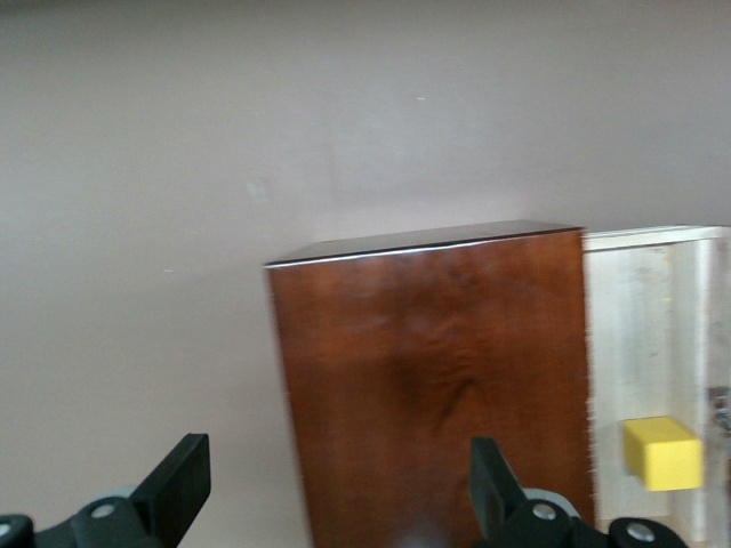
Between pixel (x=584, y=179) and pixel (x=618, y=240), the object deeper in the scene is pixel (x=584, y=179).
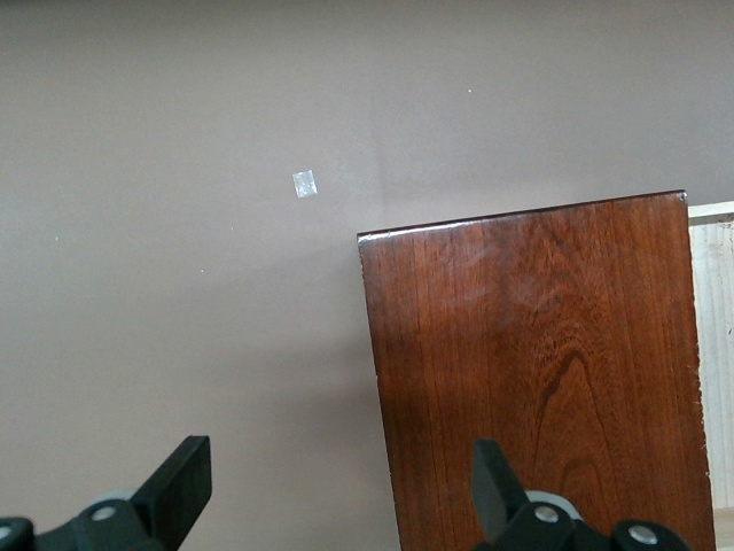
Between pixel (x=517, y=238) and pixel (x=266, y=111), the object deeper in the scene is pixel (x=266, y=111).
